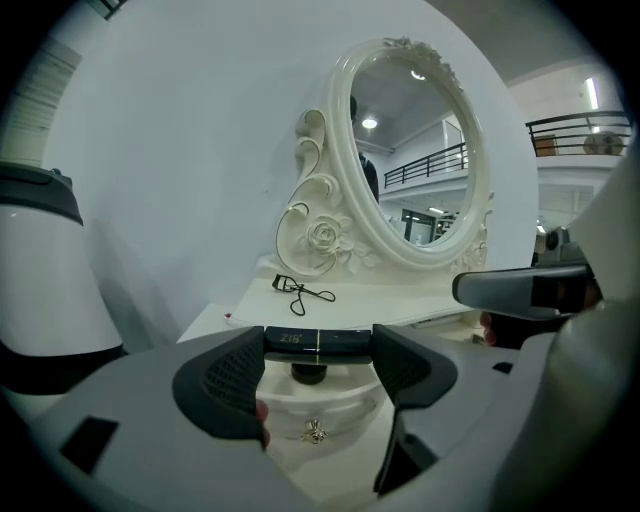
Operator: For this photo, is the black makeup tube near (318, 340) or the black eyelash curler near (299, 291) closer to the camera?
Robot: the black makeup tube
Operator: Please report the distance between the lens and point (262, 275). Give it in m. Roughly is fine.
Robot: 0.28 metres
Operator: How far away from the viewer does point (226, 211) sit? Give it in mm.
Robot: 270 millimetres
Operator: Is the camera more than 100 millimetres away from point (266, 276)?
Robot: yes
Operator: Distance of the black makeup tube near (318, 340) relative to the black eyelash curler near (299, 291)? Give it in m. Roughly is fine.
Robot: 0.13 metres
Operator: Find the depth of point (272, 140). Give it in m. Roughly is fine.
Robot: 0.25 metres
